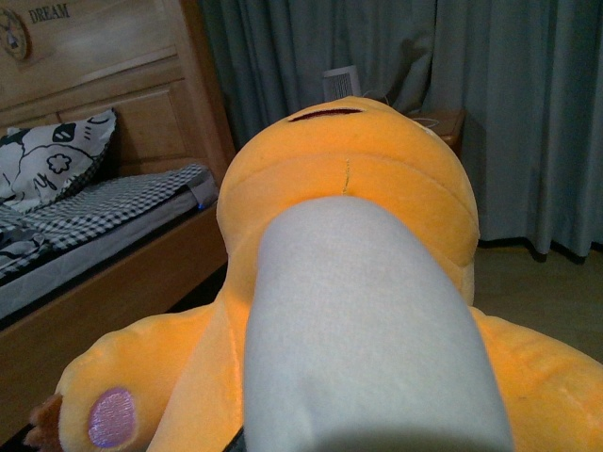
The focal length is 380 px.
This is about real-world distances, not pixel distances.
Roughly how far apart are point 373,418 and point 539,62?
4.385 ft

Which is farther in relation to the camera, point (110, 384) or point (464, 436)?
point (110, 384)

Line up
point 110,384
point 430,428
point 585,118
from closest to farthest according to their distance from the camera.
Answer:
point 430,428, point 110,384, point 585,118

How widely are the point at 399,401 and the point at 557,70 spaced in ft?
4.12

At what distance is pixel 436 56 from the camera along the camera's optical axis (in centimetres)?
118.9

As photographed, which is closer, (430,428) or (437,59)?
(430,428)

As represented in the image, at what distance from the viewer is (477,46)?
114.6 centimetres

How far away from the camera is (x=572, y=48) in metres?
0.99

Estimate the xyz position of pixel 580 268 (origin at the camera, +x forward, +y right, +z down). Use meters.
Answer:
(1.122, 0.843, 0.117)

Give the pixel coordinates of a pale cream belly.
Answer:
(367, 320)

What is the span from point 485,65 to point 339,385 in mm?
1327

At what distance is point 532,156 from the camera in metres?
1.21

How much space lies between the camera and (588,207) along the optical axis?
1.08m

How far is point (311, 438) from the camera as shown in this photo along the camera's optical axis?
0.256 feet

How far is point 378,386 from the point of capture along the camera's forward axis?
3.24 inches

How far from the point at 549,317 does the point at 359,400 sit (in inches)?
43.72

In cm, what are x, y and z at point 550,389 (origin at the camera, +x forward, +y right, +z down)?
(9.0, 6.0, 3.9)

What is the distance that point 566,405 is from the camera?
87mm
